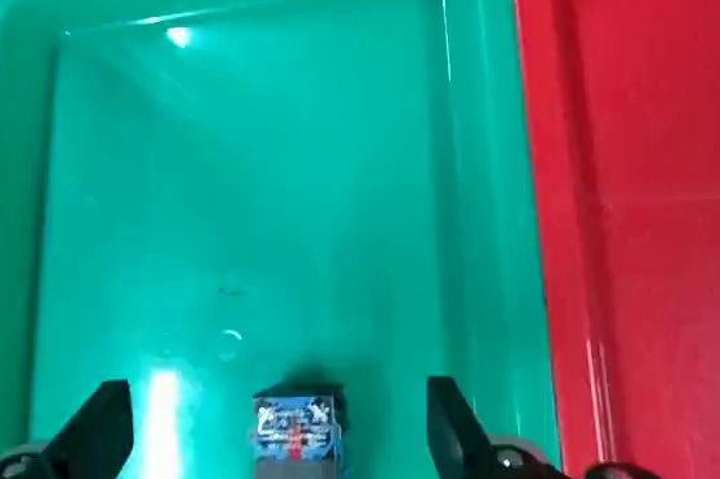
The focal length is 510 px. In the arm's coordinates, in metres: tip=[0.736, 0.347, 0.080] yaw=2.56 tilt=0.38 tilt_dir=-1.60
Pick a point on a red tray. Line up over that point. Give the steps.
Red tray: pixel (636, 152)
Where the gripper would land: (325, 362)
Gap right in the image: about 0.134 m
Gap up in the image: about 0.086 m
Image right, in the arm's axes = (cos(yaw), sin(yaw)) = (cos(2.56), sin(2.56)) = (-0.836, 0.549)
Image up, in the arm's axes = (-sin(yaw), cos(yaw)) = (-0.549, -0.836)
Move = gap right * image right + gap up * image up = 0.134 * (-0.836, 0.549) + 0.086 * (-0.549, -0.836) = (-0.159, 0.002) m
Target = tip + move = (0.736, 0.347) + (-0.159, 0.002) = (0.577, 0.349) m
Distance to move = sqrt((-0.159)^2 + 0.002^2) = 0.159 m
Lined up already (within 0.02 m)? 0.159 >= 0.02, so no
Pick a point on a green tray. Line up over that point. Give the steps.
Green tray: pixel (50, 229)
Where the gripper would land: (325, 362)
Gap right in the image: about -0.144 m
Gap up in the image: about 0.064 m
Image right, in the arm's axes = (cos(yaw), sin(yaw)) = (cos(2.56), sin(2.56)) = (-0.836, 0.549)
Image up, in the arm's axes = (-sin(yaw), cos(yaw)) = (-0.549, -0.836)
Move = gap right * image right + gap up * image up = -0.144 * (-0.836, 0.549) + 0.064 * (-0.549, -0.836) = (0.085, -0.133) m
Target = tip + move = (0.736, 0.347) + (0.085, -0.133) = (0.821, 0.214) m
Distance to move = sqrt(0.085^2 + (-0.133)^2) = 0.158 m
Lined up already (within 0.02 m)? 0.158 >= 0.02, so no
